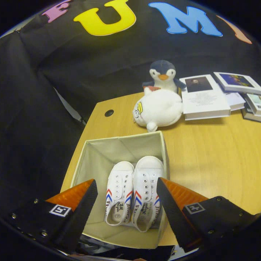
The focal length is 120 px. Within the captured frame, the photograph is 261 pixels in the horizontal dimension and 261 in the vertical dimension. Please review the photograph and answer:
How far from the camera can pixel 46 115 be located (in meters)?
0.694

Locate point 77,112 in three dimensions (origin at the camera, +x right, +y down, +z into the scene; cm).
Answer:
(-48.3, -19.4, 101.1)

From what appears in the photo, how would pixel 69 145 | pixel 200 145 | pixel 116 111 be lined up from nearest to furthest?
1. pixel 200 145
2. pixel 116 111
3. pixel 69 145

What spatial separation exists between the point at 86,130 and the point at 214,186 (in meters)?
0.656

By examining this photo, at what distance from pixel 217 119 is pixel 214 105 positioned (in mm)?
82

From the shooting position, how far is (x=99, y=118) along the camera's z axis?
2.170 ft

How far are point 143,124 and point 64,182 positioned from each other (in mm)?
478

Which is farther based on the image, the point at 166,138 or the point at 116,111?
the point at 116,111

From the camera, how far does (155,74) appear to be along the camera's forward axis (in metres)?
0.401

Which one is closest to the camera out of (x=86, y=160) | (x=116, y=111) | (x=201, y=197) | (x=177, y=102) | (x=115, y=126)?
(x=201, y=197)

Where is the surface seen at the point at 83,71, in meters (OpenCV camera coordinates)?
(-0.303, -0.453, 0.657)

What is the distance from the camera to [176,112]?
1.233 feet

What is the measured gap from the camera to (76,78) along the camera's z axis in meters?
0.704

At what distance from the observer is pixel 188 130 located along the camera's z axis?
39.1cm

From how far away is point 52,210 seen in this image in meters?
0.057

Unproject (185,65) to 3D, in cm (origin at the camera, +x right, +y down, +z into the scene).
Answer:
(31.7, -42.5, 52.8)

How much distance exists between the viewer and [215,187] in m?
0.237

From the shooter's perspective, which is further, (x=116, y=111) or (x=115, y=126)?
(x=116, y=111)

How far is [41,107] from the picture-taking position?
661 mm

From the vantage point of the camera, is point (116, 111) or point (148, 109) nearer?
point (148, 109)

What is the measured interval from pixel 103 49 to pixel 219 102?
653 millimetres

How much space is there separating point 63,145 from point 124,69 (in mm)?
754

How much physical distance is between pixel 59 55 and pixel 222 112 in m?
0.954
